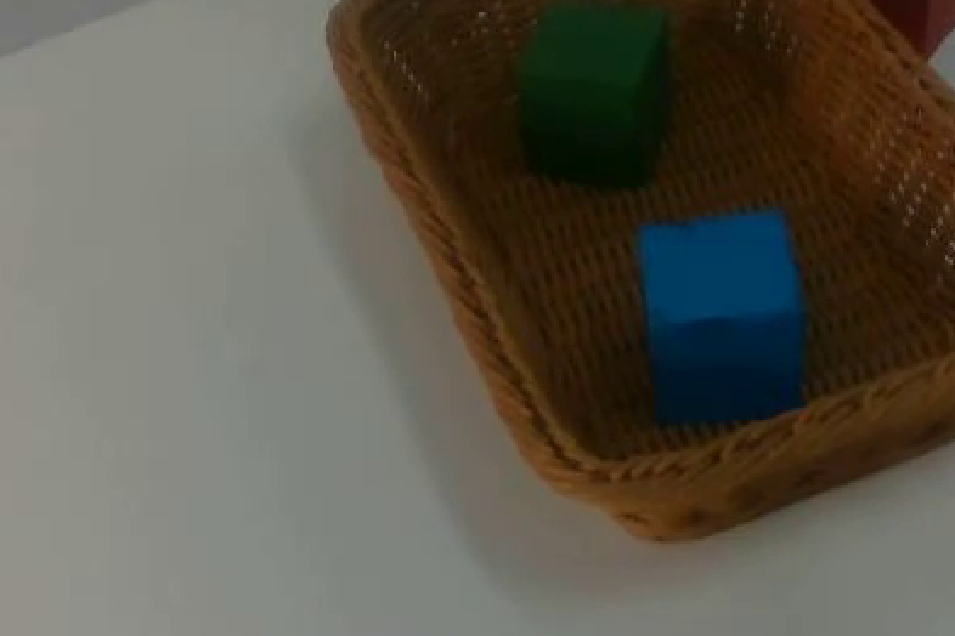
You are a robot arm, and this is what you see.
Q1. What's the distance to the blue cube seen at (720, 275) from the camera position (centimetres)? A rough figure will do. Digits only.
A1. 48

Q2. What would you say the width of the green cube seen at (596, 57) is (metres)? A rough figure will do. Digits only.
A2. 0.06

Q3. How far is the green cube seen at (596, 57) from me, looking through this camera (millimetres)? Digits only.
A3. 563

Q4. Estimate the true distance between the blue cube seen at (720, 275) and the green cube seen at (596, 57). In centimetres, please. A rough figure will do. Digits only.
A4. 13

